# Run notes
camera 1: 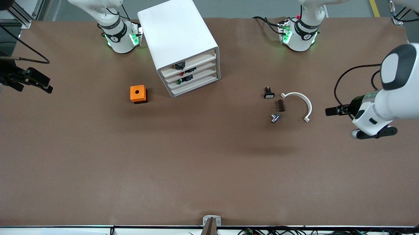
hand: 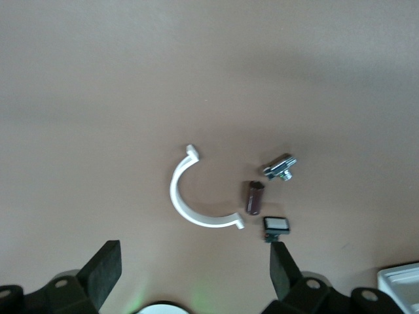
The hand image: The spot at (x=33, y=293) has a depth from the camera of 4.2 inches.
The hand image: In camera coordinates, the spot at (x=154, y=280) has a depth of 23.9 inches.
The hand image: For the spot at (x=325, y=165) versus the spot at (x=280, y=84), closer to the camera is the spot at (x=280, y=84).
